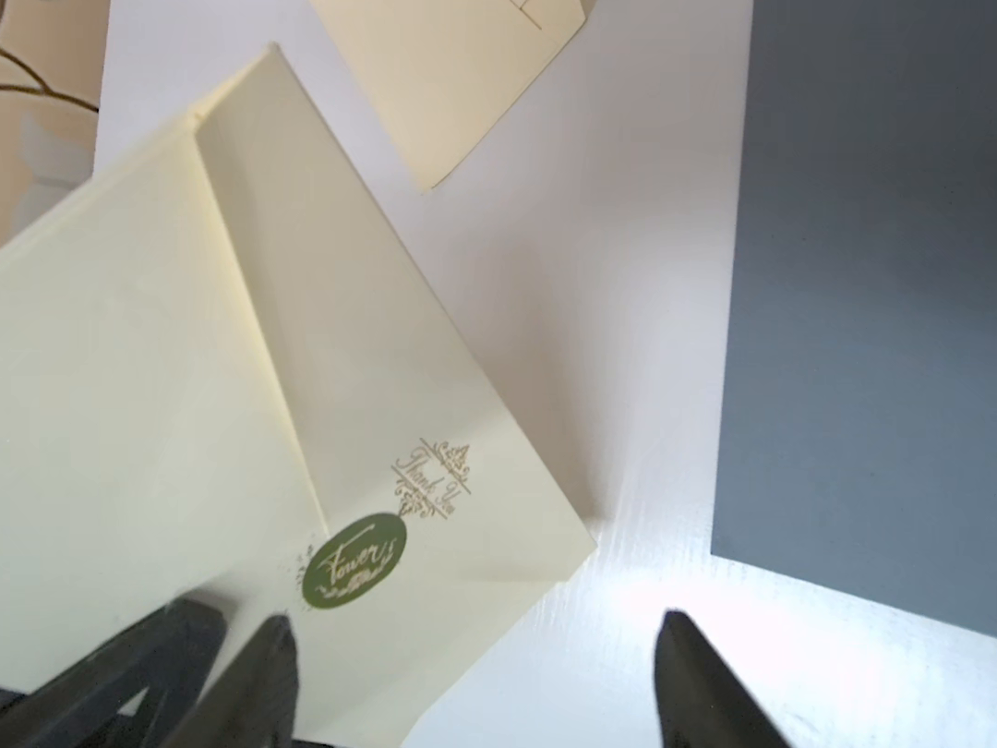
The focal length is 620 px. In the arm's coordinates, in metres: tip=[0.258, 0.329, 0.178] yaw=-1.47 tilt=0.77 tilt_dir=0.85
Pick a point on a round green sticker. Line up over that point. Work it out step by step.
Round green sticker: pixel (356, 560)
Spot straight below the gripper: (722, 473)
Error right in the picture ≈ -0.068 m
Error up in the picture ≈ -0.010 m
Picture right, in the arm's axes = (cos(yaw), sin(yaw)) = (cos(-1.47), sin(-1.47)) = (0.101, -0.995)
Picture up, in the arm's axes = (-sin(yaw), cos(yaw)) = (0.995, 0.101)
Move = error right × picture right + error up × picture up = -0.068 × (0.101, -0.995) + (-0.010) × (0.995, 0.101) = (-0.017, 0.067) m
New position = tip + move = (0.258, 0.329) + (-0.017, 0.067) = (0.241, 0.396) m
Distance to move = √((-0.017)² + 0.067²) = 0.069 m
Already lined up (within 0.02 m)? 0.069 ≥ 0.02, so no
